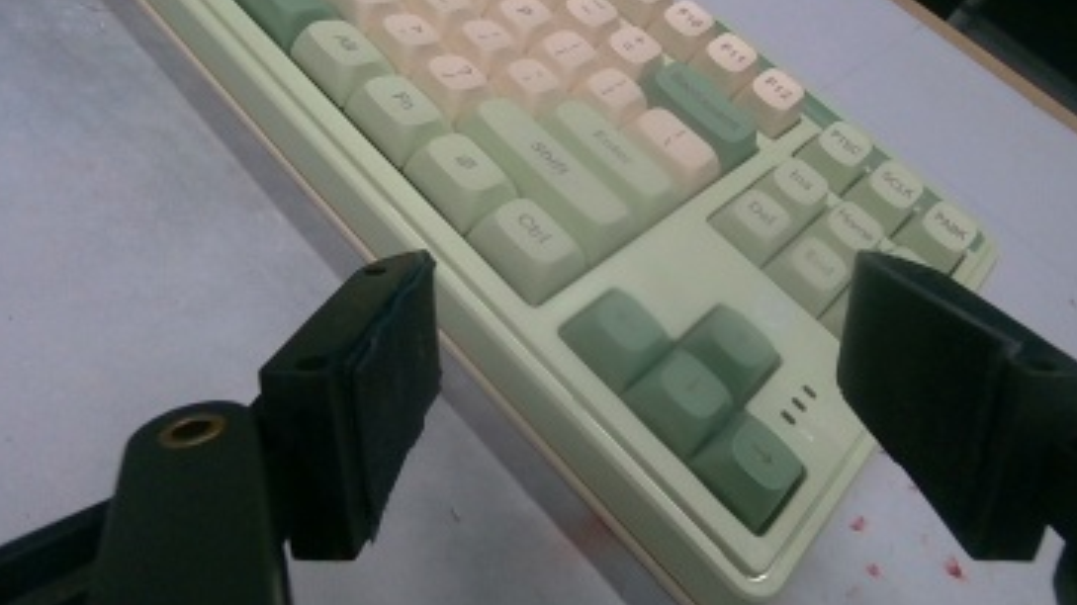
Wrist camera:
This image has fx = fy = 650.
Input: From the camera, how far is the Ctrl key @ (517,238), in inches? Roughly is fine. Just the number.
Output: 6
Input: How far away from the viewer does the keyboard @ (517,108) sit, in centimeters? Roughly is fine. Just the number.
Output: 17
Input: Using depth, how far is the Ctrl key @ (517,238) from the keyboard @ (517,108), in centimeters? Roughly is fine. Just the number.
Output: 4
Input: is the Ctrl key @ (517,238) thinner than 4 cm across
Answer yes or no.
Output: yes
